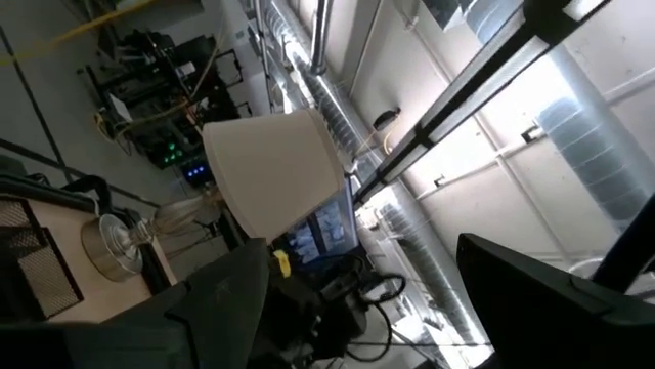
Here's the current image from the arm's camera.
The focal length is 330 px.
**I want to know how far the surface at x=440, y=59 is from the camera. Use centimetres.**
283.6

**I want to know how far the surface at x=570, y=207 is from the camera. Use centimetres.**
240.1

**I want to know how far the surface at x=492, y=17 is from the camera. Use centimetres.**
170.3

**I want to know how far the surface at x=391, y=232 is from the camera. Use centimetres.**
446.8

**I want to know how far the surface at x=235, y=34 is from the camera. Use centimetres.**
495.7

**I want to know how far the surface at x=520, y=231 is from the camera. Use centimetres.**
291.7

